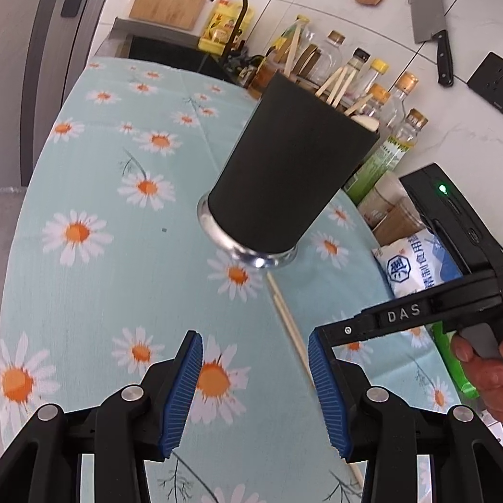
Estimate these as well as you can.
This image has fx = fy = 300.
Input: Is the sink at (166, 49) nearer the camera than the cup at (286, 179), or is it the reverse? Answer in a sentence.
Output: Of the sink at (166, 49) and the cup at (286, 179), the one in front from the camera's view is the cup.
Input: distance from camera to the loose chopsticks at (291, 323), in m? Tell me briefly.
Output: The depth of the loose chopsticks at (291, 323) is 0.264 metres.
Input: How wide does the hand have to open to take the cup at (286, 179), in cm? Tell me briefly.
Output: The cup at (286, 179) is roughly 9.7 centimetres across.
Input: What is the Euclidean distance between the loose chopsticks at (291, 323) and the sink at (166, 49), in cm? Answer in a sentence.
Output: The vector from the loose chopsticks at (291, 323) to the sink at (166, 49) has a length of 106.7 centimetres.
